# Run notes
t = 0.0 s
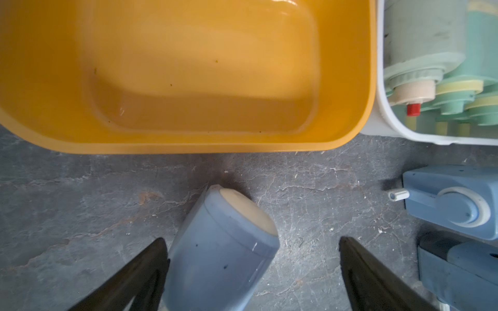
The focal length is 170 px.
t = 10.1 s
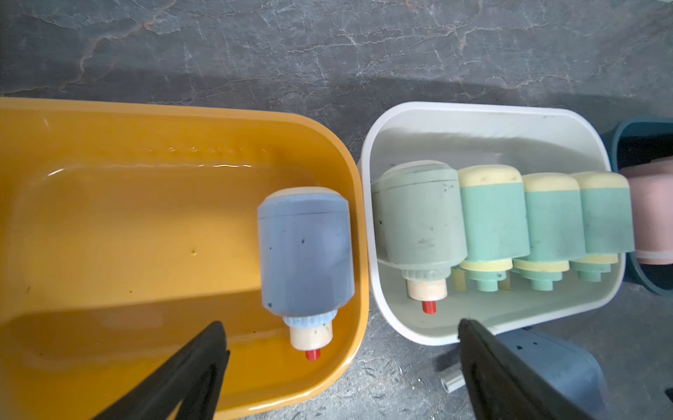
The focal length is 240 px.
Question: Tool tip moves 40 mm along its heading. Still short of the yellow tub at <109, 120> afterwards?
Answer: yes

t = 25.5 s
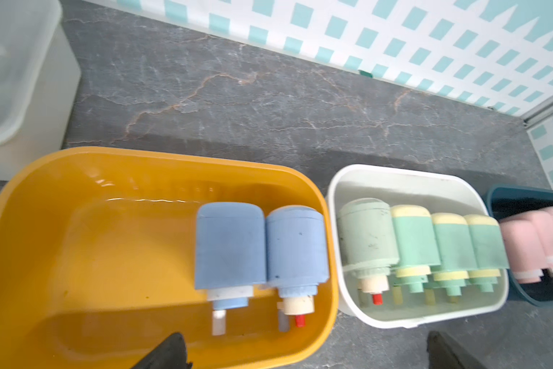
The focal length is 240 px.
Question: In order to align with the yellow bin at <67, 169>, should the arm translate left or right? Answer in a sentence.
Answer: To reach the yellow bin at <67, 169>, the hand has to go left.

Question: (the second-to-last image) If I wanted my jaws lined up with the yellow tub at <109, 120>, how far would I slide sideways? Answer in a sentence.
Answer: Centering the tool tip on the yellow tub at <109, 120> calls for a sideways translation of 131 mm to the left.

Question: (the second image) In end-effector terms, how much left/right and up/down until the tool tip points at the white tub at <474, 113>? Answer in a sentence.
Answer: To aim the arm at the white tub at <474, 113>, jog it 111 mm to the right and 63 mm up.

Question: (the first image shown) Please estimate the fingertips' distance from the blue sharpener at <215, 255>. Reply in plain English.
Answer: Straight-line range from the fingertips to the blue sharpener at <215, 255>: 19 mm.

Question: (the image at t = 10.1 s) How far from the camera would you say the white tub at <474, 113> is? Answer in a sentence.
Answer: In camera coordinates, the white tub at <474, 113> has a depth of 194 mm.

